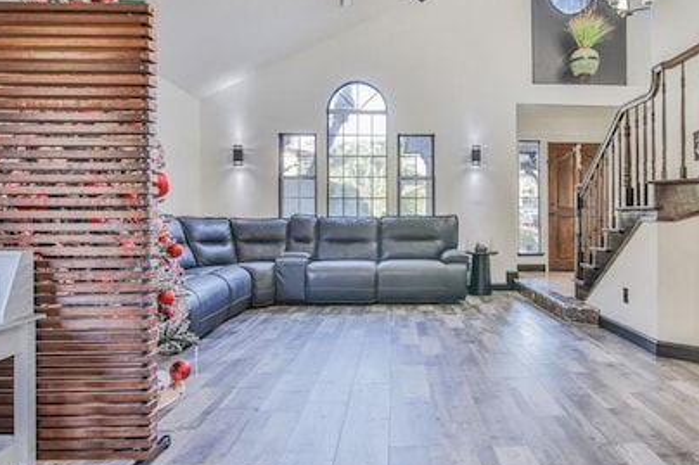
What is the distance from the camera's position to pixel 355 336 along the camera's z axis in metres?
4.14

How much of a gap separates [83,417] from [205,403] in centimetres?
75

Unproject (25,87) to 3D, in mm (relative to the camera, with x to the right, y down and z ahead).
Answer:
(-1184, -546, 2037)

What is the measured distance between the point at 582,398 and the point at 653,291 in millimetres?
1263

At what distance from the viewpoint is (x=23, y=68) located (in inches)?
80.2

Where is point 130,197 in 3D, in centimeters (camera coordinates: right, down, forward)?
(-80, -13, 201)

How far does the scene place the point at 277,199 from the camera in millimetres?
6833

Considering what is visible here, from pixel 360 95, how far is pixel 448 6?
1684mm

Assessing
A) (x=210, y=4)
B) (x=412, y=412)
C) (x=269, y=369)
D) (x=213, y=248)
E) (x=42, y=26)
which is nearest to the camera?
(x=42, y=26)

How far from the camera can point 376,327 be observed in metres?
4.44

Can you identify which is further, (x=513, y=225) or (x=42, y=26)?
(x=513, y=225)

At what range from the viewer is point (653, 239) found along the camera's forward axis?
3.21 m

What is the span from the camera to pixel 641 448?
1896 mm

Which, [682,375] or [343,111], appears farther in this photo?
[343,111]

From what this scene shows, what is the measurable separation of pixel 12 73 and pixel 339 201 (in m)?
4.85

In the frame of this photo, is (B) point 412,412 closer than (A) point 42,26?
No

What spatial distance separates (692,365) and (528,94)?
439cm

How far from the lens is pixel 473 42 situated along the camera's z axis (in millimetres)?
6398

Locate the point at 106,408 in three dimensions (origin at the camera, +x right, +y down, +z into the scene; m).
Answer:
(-0.91, 0.67, 2.07)

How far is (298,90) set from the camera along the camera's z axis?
6724 millimetres

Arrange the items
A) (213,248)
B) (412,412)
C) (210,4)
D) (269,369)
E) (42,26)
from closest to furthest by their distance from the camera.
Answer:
(42,26) < (412,412) < (269,369) < (210,4) < (213,248)

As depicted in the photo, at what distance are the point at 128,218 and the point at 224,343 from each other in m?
2.28

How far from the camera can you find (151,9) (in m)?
1.97
